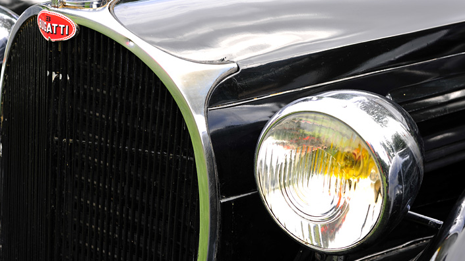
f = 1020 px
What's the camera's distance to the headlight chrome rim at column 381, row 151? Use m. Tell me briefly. Close to 1.62 m.
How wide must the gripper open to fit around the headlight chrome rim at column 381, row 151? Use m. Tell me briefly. 0.27 m wide.
